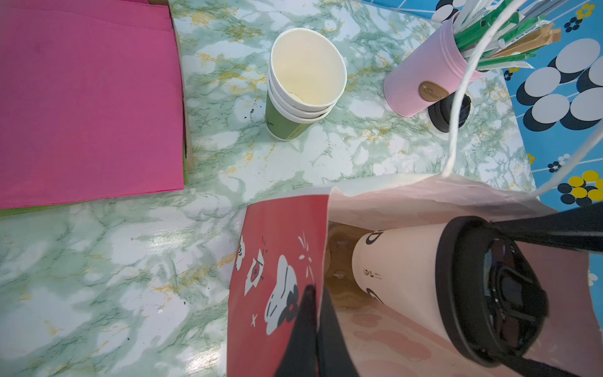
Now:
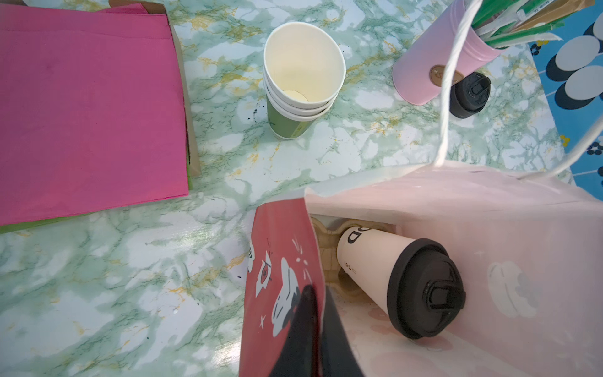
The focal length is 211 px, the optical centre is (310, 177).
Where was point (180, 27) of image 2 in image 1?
[179, 21]
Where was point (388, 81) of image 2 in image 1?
[379, 92]
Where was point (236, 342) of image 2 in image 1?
[223, 343]
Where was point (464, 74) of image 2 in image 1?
[448, 92]
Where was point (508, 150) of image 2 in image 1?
[483, 164]
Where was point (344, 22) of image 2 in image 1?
[341, 33]
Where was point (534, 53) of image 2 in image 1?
[507, 78]
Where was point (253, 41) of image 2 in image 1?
[253, 42]
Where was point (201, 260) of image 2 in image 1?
[190, 258]
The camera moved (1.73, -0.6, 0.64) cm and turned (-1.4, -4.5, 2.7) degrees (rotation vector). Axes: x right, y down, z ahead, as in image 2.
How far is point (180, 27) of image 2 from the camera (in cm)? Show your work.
In image 1: (179, 21)
Lens distortion: small, but non-square pixels can throw off triangulation
Estimated depth ≈ 33.6 cm
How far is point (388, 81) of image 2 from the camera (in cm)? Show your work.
In image 1: (379, 92)
Lens distortion: small, but non-square pixels can throw off triangulation
Estimated depth ≈ 43.7 cm
